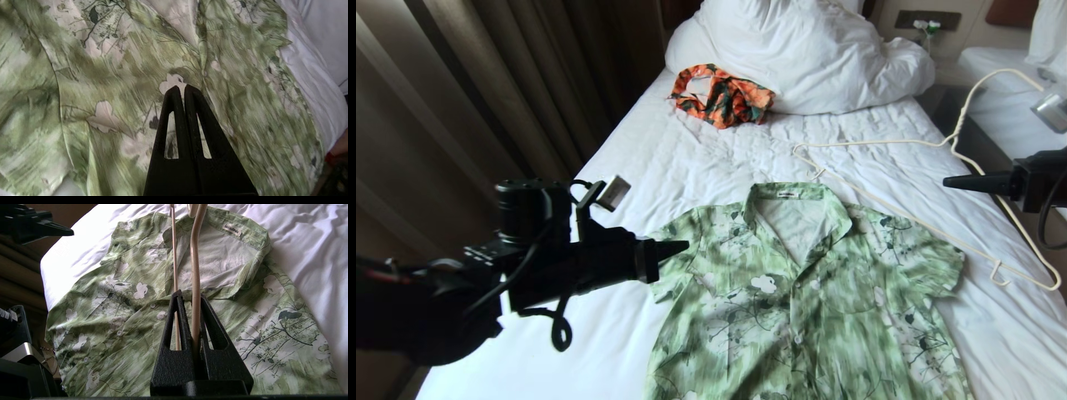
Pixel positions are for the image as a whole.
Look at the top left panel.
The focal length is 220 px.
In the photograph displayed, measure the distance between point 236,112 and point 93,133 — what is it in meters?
0.255

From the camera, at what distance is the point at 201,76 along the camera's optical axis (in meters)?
0.359

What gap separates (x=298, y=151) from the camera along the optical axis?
1.480 ft

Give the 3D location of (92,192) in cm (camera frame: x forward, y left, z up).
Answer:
(20.8, 8.2, -9.4)

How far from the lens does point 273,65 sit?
502mm

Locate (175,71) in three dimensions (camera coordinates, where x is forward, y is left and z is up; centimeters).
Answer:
(34.0, -0.2, 4.0)

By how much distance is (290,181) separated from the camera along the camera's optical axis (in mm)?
412

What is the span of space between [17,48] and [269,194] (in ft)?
1.360

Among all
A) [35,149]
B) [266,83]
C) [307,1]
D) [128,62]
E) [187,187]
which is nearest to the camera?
[187,187]

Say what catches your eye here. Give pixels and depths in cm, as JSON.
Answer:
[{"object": "shirt", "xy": [122, 62], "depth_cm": 29.8}]

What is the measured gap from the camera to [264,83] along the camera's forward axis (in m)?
0.448

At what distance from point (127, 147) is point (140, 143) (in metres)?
0.017

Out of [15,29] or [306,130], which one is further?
[306,130]

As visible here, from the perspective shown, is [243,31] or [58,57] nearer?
[58,57]

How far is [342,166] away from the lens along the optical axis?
1.837 ft

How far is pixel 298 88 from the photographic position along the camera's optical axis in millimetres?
515

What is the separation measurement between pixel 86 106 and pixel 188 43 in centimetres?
20.2

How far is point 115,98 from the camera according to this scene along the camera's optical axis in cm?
26.9
